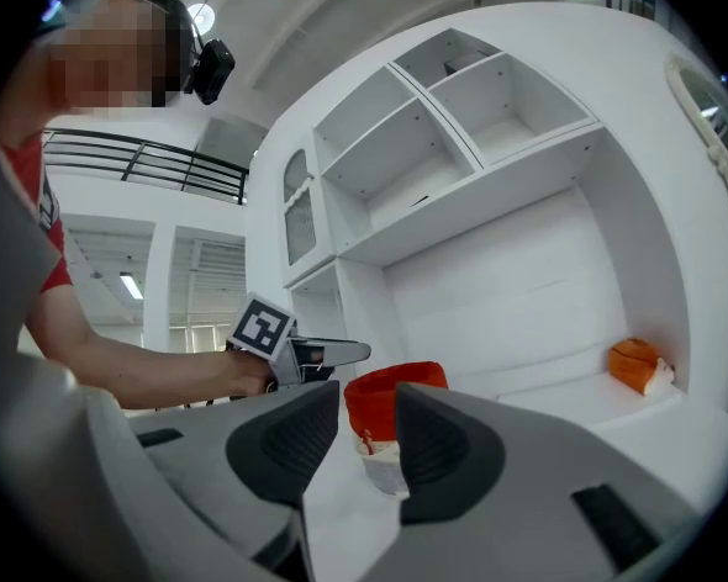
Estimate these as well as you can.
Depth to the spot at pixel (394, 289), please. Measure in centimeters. I'd say 63 cm.
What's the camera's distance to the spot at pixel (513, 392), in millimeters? Its depth is about 378 mm.
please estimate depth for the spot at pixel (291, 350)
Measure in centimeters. Around 21 cm.
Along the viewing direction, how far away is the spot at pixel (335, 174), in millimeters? The spot at pixel (335, 174) sits about 554 mm away.
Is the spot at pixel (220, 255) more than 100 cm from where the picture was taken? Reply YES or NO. YES
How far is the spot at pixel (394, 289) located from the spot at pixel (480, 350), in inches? Just about 13 in.
